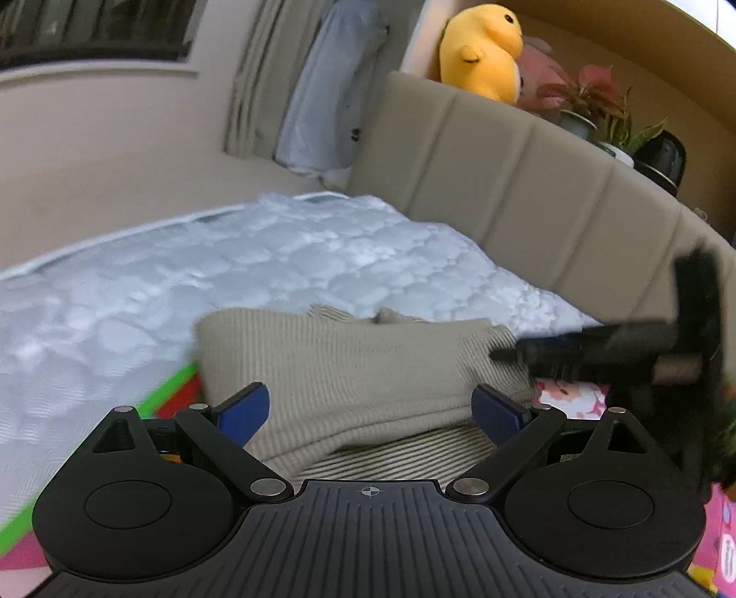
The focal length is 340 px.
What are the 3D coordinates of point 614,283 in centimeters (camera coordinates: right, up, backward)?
(50.5, 4.2, -58.0)

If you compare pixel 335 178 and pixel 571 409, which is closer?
pixel 571 409

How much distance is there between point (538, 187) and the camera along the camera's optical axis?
2.004 ft

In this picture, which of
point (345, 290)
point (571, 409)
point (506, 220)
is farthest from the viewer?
point (506, 220)

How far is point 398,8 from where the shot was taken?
41.45 inches

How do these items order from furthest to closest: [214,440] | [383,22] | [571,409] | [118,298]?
[383,22] > [571,409] > [118,298] > [214,440]

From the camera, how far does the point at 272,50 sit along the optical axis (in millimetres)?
1047

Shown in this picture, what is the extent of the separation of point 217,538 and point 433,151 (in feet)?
2.509

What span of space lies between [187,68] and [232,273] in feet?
3.691

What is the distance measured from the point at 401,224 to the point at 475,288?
216 millimetres

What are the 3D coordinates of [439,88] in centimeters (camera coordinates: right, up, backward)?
(15.8, 48.3, -65.4)

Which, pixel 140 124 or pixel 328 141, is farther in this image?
pixel 328 141

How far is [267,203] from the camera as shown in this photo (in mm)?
511

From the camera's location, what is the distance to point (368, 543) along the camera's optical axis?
4.6cm

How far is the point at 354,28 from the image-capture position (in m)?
1.054

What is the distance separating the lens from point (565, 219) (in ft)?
1.972

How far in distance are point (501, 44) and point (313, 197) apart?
2.110 ft

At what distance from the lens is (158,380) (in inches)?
8.34

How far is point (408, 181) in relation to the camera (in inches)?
29.06

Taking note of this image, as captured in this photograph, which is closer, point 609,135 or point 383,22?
point 609,135

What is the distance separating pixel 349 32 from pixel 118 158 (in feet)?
3.297

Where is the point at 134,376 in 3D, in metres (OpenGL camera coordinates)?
(-0.173, -0.054, -0.207)

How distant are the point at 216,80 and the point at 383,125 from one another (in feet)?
2.792
